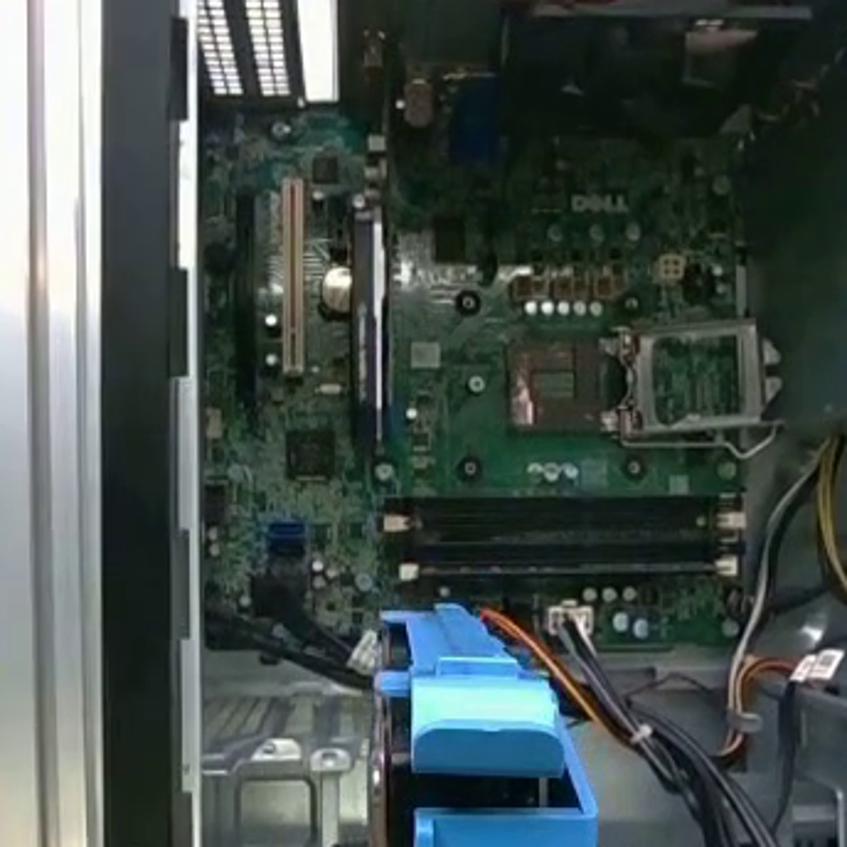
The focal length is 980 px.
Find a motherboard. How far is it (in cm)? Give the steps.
Pixel: (486, 368)
Edge pixels: (480, 139), (480, 602)
Apparent size = 602 − 139 = 463 px
True size ≈ 20.7 cm
Distance from the camera = focal length × true size / apparent size = 980 × 20.7 / 463 = 43.8 cm
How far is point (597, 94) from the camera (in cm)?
36.2
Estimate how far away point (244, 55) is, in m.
0.392
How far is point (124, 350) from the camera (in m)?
0.278
